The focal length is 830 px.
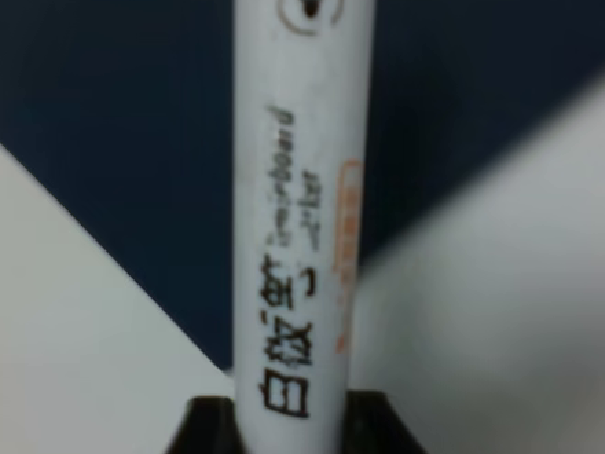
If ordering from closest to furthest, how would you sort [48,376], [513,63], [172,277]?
[513,63], [172,277], [48,376]

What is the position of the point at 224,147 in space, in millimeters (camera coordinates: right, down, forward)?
(-19, -19, 197)

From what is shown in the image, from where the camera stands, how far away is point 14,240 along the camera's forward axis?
0.22 metres

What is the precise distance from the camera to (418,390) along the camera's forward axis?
23.2 cm

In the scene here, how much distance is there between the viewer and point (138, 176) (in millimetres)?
200

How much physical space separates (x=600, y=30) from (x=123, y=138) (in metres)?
0.11

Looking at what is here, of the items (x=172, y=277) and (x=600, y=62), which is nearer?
(x=600, y=62)

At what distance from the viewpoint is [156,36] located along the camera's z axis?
0.618 ft

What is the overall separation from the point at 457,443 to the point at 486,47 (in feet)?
0.37

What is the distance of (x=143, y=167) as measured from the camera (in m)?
0.20

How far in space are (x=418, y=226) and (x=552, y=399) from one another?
6.5 centimetres

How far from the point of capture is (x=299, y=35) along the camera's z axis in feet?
0.29

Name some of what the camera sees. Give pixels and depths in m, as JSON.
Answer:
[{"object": "notebook cover", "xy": [63, 65], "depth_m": 0.191}, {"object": "pen", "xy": [307, 175], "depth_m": 0.093}]

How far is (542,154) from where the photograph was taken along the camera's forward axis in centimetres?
20.8

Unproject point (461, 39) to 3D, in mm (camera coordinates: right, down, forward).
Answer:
(35, -41, 187)

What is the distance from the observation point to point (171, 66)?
19.1 centimetres

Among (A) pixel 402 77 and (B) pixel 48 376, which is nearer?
(A) pixel 402 77

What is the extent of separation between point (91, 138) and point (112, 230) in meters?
0.03
